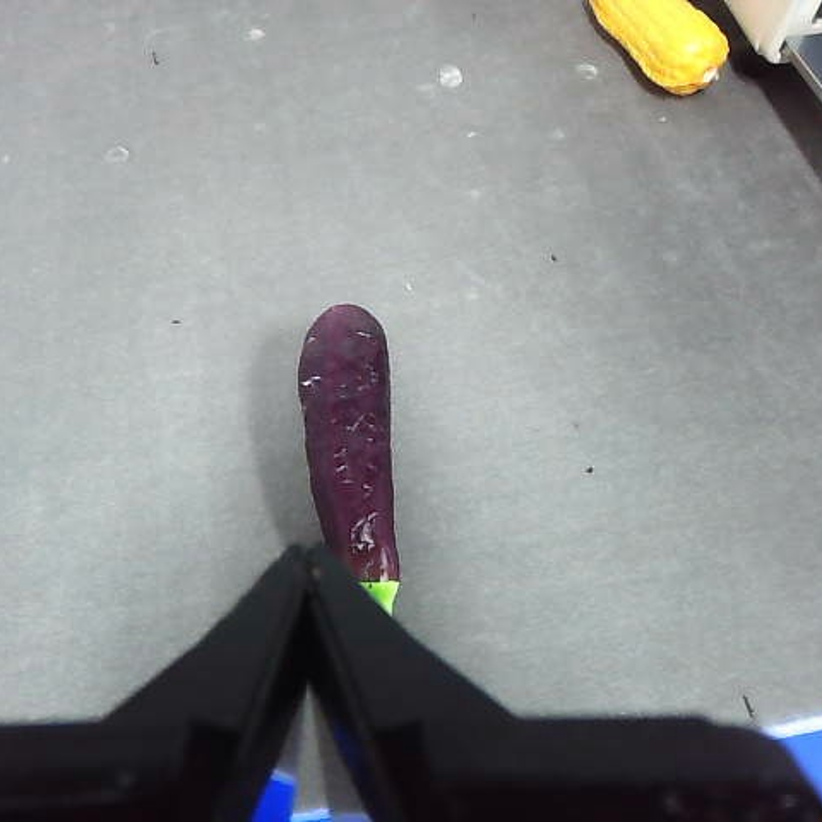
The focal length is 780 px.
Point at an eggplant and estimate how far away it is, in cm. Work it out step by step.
Pixel: (348, 437)
Edge pixels: (307, 461), (391, 457)
Span in the image = √((391 − 307)² + (461 − 457)²) = 84 px
Real span ≈ 3.7 cm
Distance from the camera = focal length × real span / span in the image = 780 × 3.7 / 84 = 34.4 cm
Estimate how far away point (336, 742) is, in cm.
9.8
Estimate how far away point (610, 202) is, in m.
0.453
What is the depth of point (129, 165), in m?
0.502
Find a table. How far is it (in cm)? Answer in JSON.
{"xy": [4, 343], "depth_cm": 43.2}
